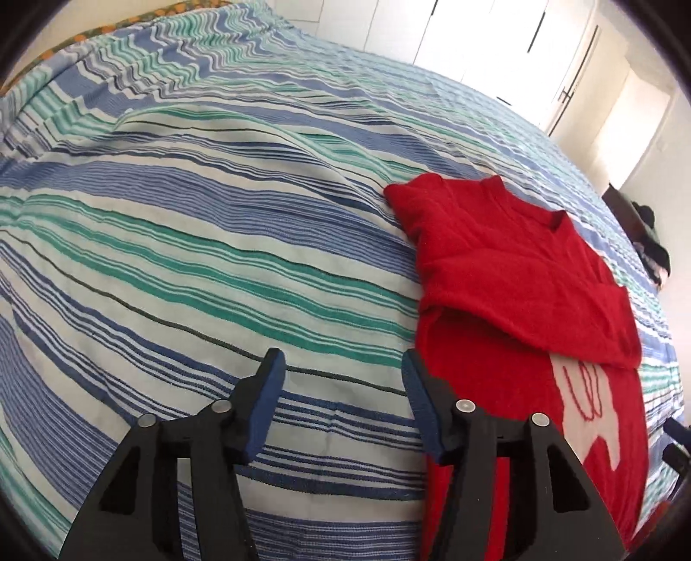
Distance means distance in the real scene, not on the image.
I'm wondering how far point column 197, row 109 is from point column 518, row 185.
About 45.1 cm.
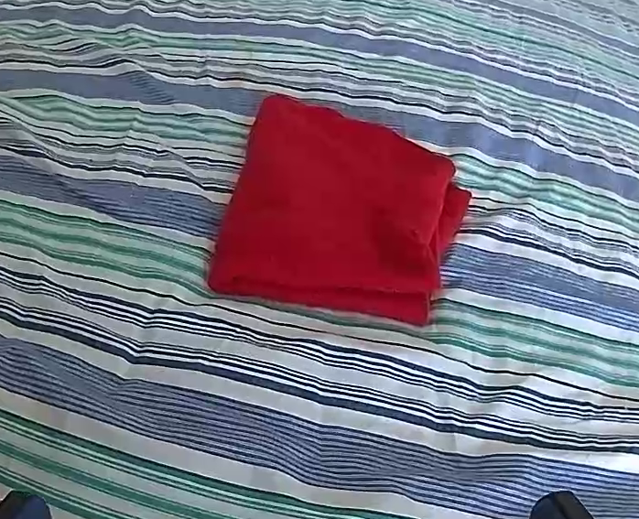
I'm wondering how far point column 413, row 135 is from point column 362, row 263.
About 23.4 cm.
